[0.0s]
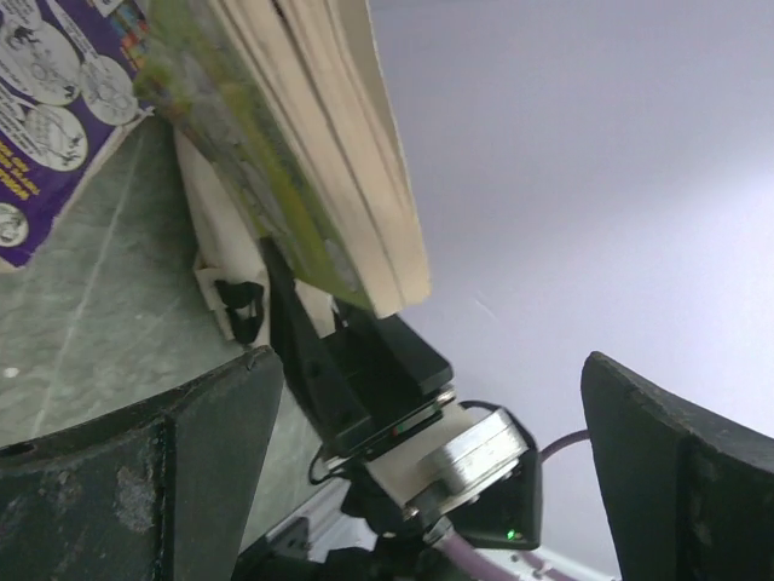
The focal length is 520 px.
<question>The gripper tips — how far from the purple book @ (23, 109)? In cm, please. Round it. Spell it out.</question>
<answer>twenty-nine centimetres</answer>
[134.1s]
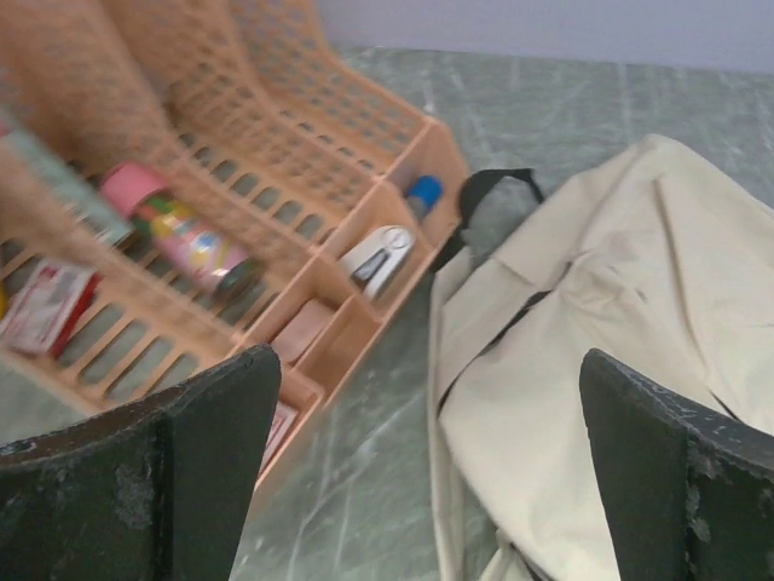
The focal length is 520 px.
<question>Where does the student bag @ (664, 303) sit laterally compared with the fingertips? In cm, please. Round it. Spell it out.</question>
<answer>seventeen centimetres to the right</answer>
